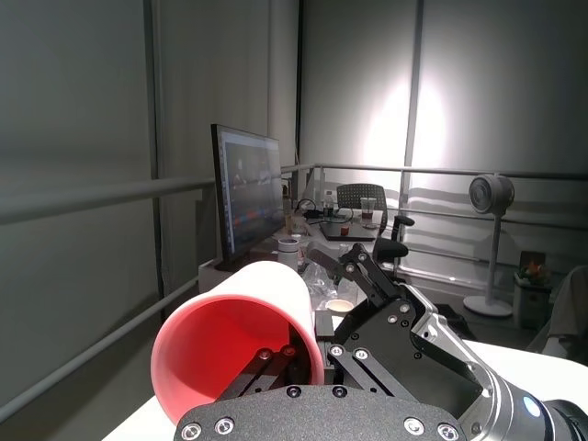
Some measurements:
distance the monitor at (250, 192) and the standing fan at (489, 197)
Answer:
179.4 cm or so.
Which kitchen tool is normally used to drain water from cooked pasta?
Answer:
A colander
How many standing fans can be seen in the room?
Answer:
Just one
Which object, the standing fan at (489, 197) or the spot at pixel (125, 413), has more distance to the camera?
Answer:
I think the standing fan at (489, 197).
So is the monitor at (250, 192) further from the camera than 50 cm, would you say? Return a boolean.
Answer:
true
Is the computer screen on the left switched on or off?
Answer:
The screen is switched on.
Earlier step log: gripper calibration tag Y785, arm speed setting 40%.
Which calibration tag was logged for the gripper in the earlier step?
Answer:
The gripper's calibration tag was logged as Y785.
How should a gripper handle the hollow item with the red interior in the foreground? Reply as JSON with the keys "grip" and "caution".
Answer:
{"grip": "hold the wall gently but firmly", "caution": "avoid squeezing hard enough to deform it"}
